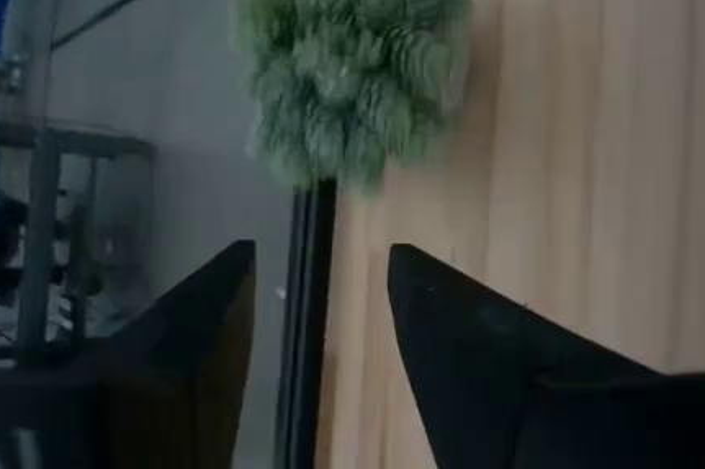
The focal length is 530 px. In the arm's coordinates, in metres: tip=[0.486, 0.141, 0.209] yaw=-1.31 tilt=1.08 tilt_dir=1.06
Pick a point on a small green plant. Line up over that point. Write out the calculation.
Small green plant: pixel (360, 49)
Going straight down, the gripper lands at: (690, 310)
Error right in the picture ≈ -0.073 m
Error up in the picture ≈ 0.121 m
Picture right, in the arm's axes = (cos(yaw), sin(yaw)) = (cos(-1.31), sin(-1.31)) = (0.258, -0.966)
Picture up, in the arm's axes = (-sin(yaw), cos(yaw)) = (0.966, 0.258)
Move = error right * picture right + error up * picture up = -0.073 * (0.258, -0.966) + 0.121 * (0.966, 0.258) = (0.098, 0.102) m
New position = tip + move = (0.486, 0.141) + (0.098, 0.102) = (0.584, 0.243) m
Length of the move = sqrt(0.098^2 + 0.102^2) = 0.141 m
Lined up to begin with (within 0.02 m)? 0.141 >= 0.02, so no
